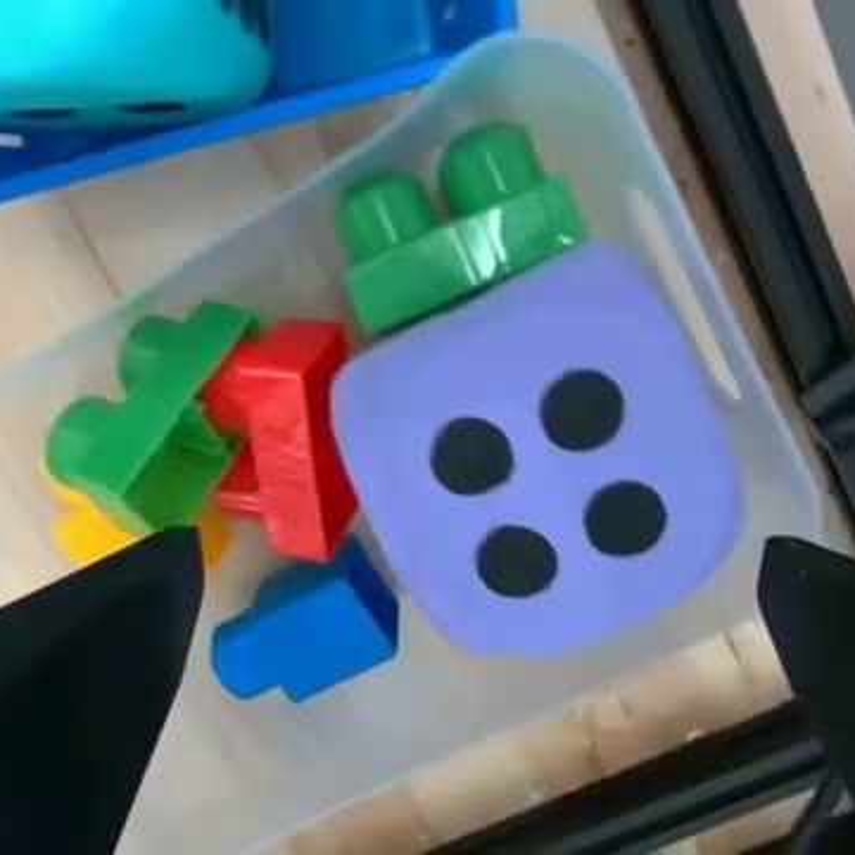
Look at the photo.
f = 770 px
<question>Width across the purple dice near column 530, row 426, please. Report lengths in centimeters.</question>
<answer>Something like 7.7 cm.</answer>
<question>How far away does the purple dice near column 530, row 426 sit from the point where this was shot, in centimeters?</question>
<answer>The depth is 16.2 cm.</answer>
